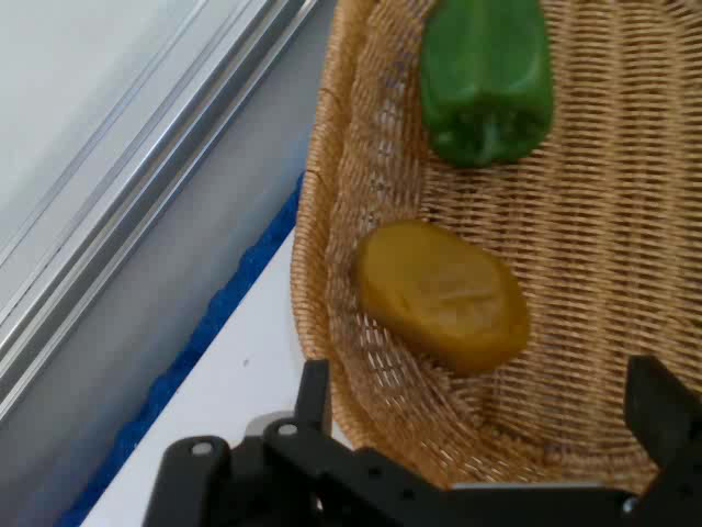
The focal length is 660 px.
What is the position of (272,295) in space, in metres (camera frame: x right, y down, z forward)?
(-0.048, 0.020, 0.401)

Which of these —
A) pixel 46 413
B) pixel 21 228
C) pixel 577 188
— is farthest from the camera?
pixel 46 413

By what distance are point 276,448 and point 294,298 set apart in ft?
0.58

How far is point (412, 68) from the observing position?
37.9 centimetres

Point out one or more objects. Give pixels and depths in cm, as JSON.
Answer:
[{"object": "pepper", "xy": [486, 78], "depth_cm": 30.9}]

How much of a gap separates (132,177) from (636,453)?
1.151ft

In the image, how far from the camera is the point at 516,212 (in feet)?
1.16

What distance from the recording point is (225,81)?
1.577ft

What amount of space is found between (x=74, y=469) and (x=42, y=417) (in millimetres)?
103

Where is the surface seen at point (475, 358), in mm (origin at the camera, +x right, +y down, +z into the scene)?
(56, 44, 302)

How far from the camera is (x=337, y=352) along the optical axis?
1.005ft

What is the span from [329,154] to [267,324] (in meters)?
0.12

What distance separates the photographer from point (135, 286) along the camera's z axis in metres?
0.58

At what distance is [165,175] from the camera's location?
482mm

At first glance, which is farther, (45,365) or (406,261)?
(45,365)

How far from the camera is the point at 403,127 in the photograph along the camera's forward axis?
373mm

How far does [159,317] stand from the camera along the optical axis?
65.3 centimetres

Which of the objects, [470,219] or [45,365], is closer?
[470,219]
